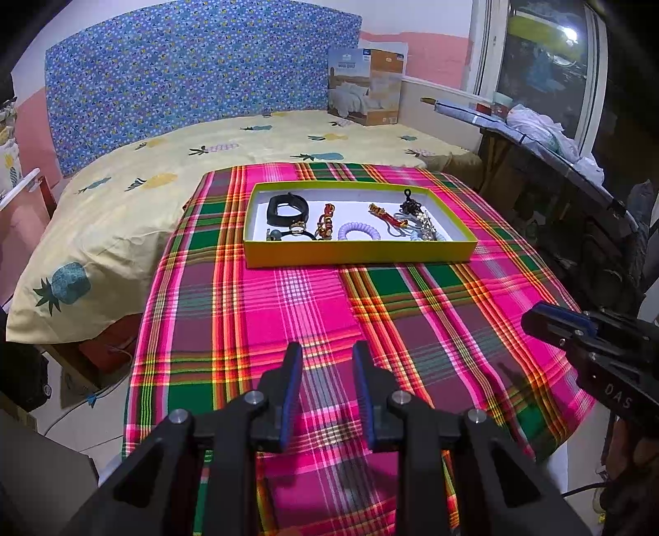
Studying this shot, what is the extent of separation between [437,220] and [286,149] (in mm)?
668

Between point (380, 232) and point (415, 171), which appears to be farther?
point (415, 171)

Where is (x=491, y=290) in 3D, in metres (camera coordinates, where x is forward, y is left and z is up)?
(0.265, -0.205, -0.009)

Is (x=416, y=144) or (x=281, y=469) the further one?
(x=416, y=144)

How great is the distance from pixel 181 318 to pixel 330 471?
0.574ft

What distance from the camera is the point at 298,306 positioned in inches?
8.95

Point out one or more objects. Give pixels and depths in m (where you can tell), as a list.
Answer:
- red-and-gold bracelet (326, 225)
- plaid cloth (297, 313): 0.221 m
- lilac coil tie (357, 231)
- cluttered shelf (536, 124)
- shallow yellow-green box (358, 255): 0.261 m
- red charm (387, 215): 0.336 m

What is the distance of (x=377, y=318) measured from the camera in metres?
0.225

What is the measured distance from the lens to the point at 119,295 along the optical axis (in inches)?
16.80

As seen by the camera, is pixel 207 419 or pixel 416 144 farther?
pixel 416 144

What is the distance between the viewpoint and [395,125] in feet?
4.506

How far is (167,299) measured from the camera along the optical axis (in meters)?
0.214

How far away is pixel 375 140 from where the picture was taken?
101.0 centimetres

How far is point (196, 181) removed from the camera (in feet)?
1.876

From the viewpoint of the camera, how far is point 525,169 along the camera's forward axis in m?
0.918

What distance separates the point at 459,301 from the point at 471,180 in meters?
1.134

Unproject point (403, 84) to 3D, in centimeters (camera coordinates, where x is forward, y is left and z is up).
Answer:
(120.3, -49.3, 127.2)

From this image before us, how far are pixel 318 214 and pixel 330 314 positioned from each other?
0.168 m
